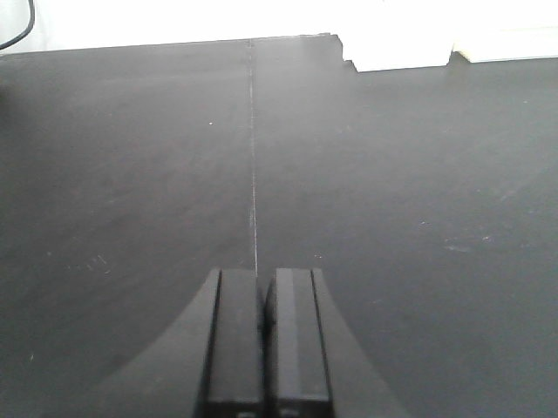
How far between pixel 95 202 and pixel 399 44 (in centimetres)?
45.1

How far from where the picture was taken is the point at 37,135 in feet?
1.638

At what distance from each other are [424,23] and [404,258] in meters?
0.393

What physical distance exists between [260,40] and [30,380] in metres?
0.682

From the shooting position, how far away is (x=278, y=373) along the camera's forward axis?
0.249 ft

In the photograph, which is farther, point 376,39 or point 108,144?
point 376,39

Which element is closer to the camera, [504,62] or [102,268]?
[102,268]

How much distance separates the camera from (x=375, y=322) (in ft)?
0.852

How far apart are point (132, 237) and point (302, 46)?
521 mm

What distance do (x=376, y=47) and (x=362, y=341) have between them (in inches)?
18.20

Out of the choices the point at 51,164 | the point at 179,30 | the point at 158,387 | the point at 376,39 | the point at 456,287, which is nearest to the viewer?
the point at 158,387

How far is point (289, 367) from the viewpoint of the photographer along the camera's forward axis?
0.078 meters

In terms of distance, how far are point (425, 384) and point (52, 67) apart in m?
0.701

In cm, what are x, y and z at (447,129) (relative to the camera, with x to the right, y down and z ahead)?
(18.8, -6.4, 45.7)

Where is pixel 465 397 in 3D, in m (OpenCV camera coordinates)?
(0.099, 0.105, 0.219)

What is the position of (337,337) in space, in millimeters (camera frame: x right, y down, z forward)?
(14, 29, 86)

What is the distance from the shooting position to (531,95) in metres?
0.518

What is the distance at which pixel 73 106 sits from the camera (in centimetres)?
56.3

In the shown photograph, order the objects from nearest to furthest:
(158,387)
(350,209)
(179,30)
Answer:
(158,387), (350,209), (179,30)

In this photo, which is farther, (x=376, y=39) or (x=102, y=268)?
(x=376, y=39)

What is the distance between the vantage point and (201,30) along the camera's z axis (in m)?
0.779

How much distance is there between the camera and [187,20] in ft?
2.528

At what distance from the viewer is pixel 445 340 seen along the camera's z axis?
24.8cm
